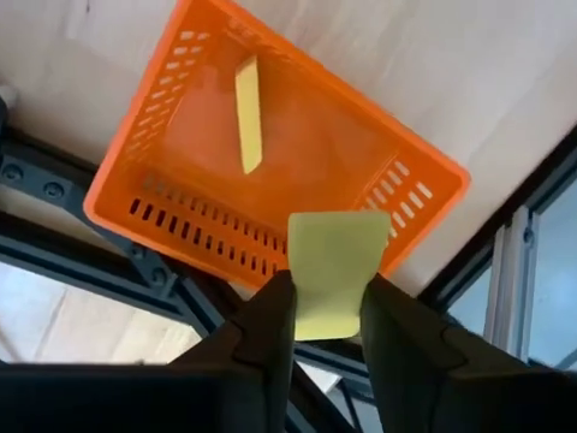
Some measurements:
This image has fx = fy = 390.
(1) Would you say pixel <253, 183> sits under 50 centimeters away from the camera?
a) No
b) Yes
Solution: b) Yes
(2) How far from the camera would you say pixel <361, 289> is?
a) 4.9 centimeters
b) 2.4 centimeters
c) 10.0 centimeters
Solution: c) 10.0 centimeters
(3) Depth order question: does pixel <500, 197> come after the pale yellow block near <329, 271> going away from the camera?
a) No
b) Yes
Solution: b) Yes
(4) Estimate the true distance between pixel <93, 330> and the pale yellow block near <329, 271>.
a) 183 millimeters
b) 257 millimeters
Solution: b) 257 millimeters
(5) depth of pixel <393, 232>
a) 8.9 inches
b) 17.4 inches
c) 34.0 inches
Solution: a) 8.9 inches
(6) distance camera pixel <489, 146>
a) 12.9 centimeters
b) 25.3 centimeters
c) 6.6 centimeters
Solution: b) 25.3 centimeters
